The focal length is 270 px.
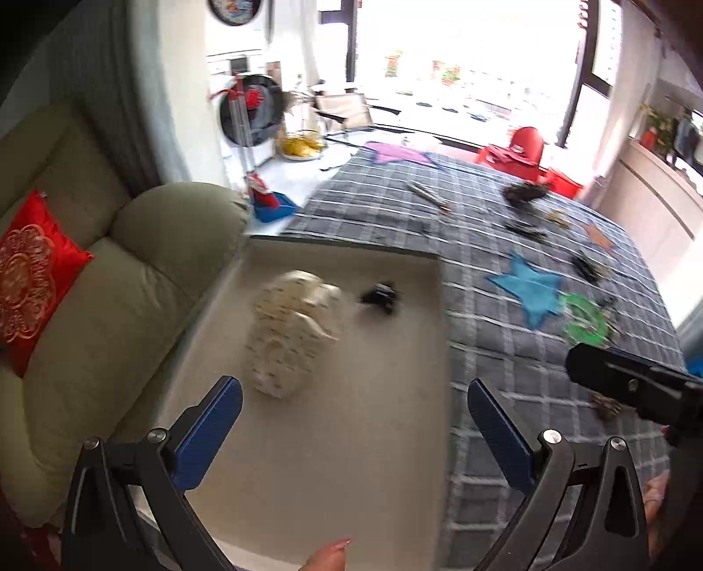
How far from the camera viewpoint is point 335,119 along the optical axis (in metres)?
1.208

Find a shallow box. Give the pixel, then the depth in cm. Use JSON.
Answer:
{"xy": [352, 439], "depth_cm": 18.0}

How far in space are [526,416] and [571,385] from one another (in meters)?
0.075

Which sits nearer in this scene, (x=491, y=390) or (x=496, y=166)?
(x=491, y=390)

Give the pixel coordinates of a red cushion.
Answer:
(31, 281)

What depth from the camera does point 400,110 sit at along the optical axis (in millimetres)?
1367

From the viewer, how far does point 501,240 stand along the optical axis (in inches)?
13.41

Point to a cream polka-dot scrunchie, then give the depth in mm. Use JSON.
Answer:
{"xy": [295, 329], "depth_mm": 194}

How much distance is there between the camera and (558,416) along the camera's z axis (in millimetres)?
186

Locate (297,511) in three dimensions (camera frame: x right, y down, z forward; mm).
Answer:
(-39, 146, 143)

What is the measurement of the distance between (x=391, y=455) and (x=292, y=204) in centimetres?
135.8

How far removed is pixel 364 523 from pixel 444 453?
2.96 inches

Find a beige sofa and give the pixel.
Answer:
[110, 307]

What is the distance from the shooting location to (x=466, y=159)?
1.626 m

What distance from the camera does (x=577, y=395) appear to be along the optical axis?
196 millimetres

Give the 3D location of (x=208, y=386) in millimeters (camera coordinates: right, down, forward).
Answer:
(-122, 72, 197)

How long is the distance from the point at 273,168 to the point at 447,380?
1.892 m

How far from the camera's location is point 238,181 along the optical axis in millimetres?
1223

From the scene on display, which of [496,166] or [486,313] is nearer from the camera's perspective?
[486,313]

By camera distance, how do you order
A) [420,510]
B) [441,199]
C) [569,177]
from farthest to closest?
[569,177], [441,199], [420,510]

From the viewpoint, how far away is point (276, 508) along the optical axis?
143mm
